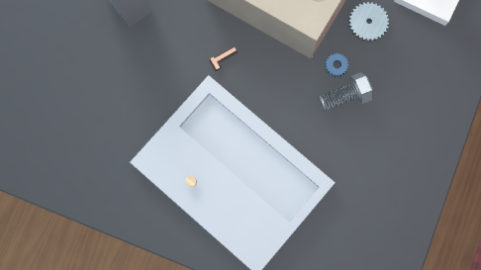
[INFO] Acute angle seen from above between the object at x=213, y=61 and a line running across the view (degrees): 30°
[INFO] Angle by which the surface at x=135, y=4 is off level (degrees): 90°
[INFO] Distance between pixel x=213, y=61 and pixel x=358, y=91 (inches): 7.0 inches
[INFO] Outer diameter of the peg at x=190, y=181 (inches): 0.5 inches
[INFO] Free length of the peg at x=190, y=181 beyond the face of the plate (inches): 0.4 inches
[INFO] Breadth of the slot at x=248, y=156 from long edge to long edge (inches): 2.1 inches
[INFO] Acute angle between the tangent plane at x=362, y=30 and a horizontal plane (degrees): 1°
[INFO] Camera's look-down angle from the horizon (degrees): 81°
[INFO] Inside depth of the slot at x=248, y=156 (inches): 0.3 inches
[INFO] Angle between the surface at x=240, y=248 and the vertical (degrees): 90°
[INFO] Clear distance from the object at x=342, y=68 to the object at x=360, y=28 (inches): 1.2 inches
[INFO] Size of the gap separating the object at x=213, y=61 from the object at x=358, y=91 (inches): 4.4 inches
